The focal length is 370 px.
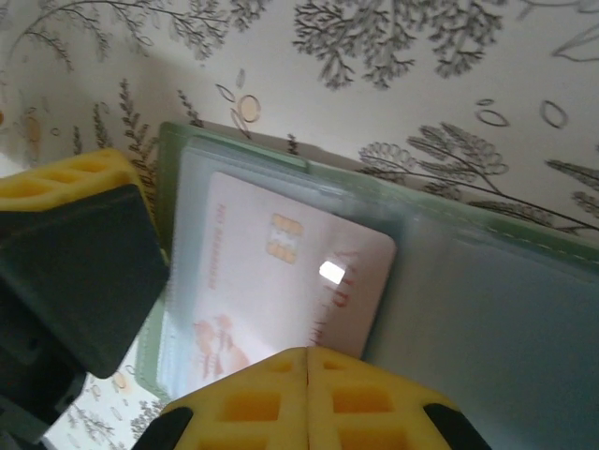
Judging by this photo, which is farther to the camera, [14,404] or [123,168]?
[123,168]

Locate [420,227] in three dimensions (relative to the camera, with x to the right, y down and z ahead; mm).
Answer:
(27, 1, 82)

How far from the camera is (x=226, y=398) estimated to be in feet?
0.22

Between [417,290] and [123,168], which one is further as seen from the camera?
[123,168]

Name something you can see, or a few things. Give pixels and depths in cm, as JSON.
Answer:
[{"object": "pale pink credit card", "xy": [281, 272], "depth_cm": 10.0}, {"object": "card holder", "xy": [487, 309], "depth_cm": 7.8}]

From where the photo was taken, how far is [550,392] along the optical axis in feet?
0.25

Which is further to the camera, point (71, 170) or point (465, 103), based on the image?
point (71, 170)

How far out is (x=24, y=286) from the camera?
0.08 metres

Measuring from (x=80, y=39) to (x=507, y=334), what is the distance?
0.17m

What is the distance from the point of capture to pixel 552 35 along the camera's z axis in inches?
2.58

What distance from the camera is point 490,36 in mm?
70

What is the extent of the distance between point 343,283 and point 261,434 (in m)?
0.04

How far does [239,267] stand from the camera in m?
0.11

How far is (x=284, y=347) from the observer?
0.10m

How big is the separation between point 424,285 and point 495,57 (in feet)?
0.16

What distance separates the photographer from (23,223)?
0.244ft

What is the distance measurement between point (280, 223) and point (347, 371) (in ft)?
0.14

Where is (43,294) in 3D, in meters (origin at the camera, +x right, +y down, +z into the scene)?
(-0.057, 0.015, 0.080)
